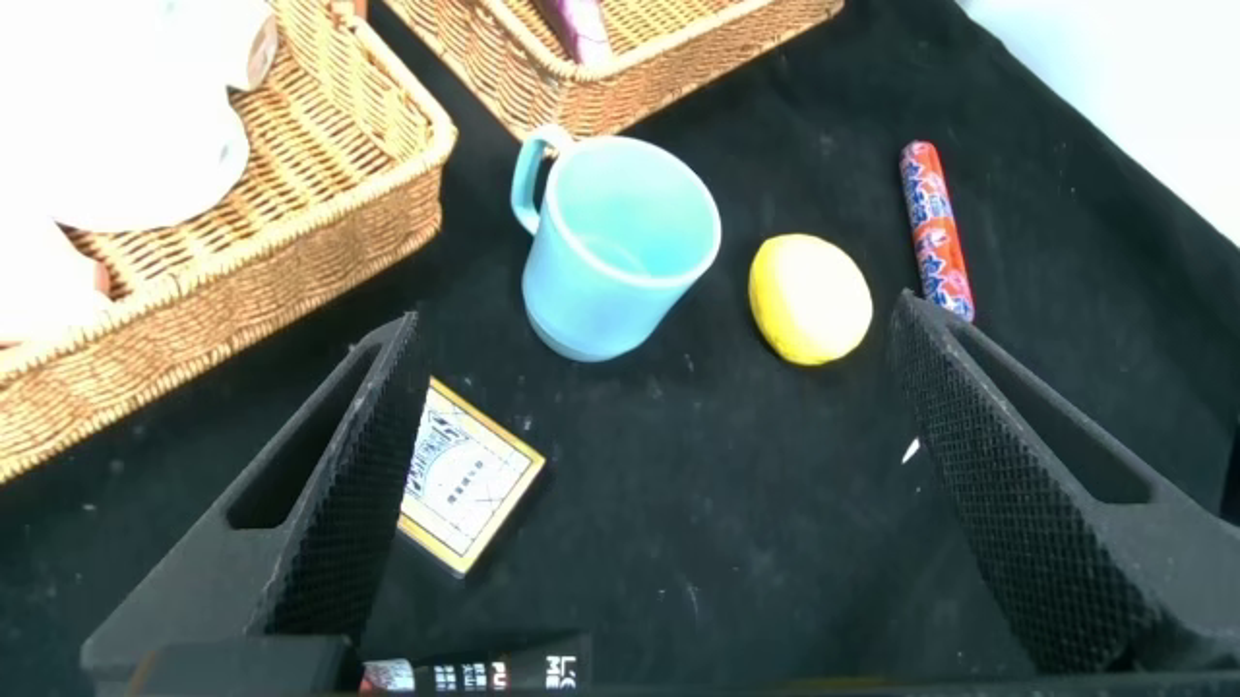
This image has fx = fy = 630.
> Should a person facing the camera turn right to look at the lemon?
No.
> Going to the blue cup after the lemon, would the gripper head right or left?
Left.
